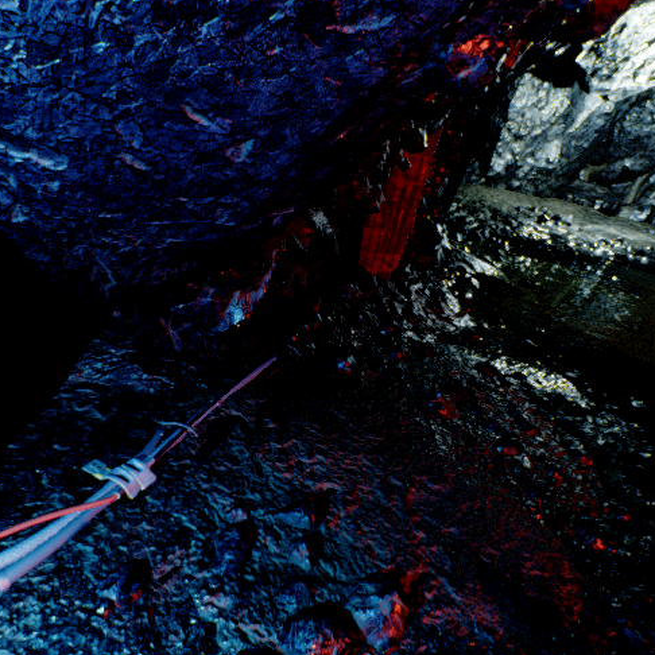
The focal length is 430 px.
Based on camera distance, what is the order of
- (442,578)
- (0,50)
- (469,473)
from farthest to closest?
(469,473)
(442,578)
(0,50)

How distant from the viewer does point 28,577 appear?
1.87m

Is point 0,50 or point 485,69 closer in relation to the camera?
point 0,50

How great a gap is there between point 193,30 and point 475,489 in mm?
2983

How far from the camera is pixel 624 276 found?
9115mm

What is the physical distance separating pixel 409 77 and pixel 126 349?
2844 mm

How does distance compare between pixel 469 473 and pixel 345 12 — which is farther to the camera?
pixel 469 473

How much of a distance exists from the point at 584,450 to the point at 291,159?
343 centimetres

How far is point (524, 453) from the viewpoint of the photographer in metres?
3.47

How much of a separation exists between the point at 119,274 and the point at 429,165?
372cm

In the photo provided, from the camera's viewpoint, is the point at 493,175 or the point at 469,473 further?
the point at 493,175

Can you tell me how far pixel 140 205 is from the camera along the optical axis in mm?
1864

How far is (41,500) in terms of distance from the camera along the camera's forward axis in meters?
2.20

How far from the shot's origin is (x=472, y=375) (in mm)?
4389

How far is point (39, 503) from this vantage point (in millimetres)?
2188

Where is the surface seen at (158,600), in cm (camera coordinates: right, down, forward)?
(-80, 128, 194)

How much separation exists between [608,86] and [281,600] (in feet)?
35.7

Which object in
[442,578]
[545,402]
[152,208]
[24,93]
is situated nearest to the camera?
[24,93]

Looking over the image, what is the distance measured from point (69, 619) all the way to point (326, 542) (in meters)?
1.29

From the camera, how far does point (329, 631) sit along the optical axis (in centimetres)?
189

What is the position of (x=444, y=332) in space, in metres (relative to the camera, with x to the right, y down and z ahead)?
(1.30, 0.06, 5.04)

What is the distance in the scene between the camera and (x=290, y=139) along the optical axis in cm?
149

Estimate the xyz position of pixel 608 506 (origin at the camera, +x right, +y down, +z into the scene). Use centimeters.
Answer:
(196, 126, 319)
